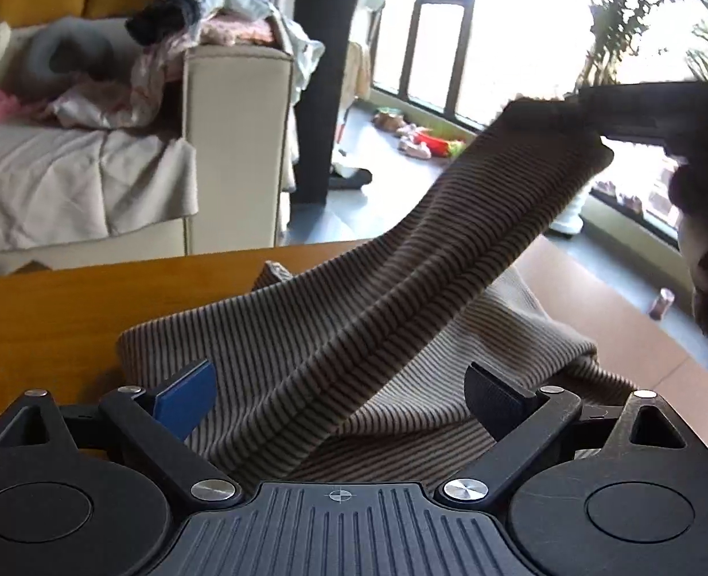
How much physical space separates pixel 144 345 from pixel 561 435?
198mm

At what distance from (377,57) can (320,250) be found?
13.437 feet

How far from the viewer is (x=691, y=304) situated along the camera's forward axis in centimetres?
150.7

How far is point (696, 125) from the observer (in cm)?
12.9

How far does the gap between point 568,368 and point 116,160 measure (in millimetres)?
879

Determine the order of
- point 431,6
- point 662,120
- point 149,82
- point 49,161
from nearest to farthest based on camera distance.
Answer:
point 662,120, point 49,161, point 149,82, point 431,6

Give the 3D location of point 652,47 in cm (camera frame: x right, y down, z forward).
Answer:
(139.8, -107.3, 139.3)

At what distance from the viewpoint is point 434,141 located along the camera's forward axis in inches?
104.11

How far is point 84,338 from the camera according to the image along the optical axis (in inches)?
9.52

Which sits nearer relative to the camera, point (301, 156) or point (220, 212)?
point (220, 212)

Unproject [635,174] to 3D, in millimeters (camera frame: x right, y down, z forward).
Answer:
(1437, -547, 1784)

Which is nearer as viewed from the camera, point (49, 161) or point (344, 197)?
point (49, 161)

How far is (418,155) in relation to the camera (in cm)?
262.6

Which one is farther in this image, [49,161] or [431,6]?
[431,6]

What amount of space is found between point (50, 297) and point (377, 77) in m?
4.174

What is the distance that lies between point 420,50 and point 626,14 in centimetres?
208.1

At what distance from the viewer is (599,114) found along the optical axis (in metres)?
0.156

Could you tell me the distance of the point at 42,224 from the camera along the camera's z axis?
0.741m

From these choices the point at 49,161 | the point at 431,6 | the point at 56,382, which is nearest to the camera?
the point at 56,382

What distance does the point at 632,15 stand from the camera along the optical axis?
136.8 cm

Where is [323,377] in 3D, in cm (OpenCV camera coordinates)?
(-1.0, 3.1, 14.4)

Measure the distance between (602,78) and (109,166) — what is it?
202.4 centimetres

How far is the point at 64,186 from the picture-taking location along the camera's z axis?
728 mm
